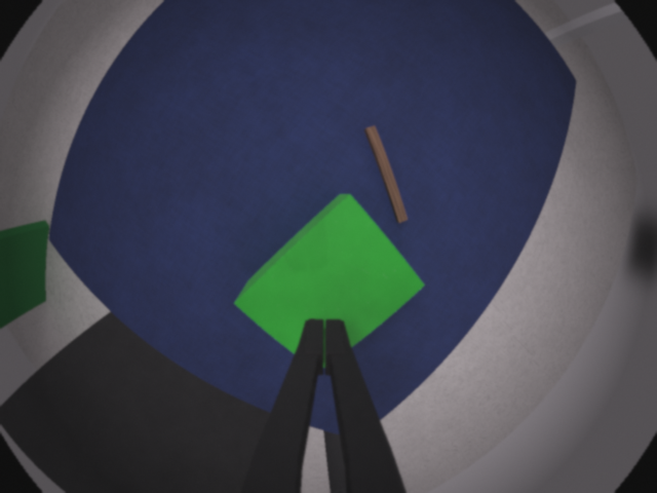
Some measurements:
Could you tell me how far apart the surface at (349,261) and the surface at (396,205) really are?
~7 cm
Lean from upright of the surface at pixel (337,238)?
~90 degrees
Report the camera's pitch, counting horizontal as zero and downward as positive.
~76 degrees
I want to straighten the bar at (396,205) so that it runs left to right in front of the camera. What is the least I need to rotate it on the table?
~69 degrees
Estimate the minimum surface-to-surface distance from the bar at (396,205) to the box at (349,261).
~2 cm
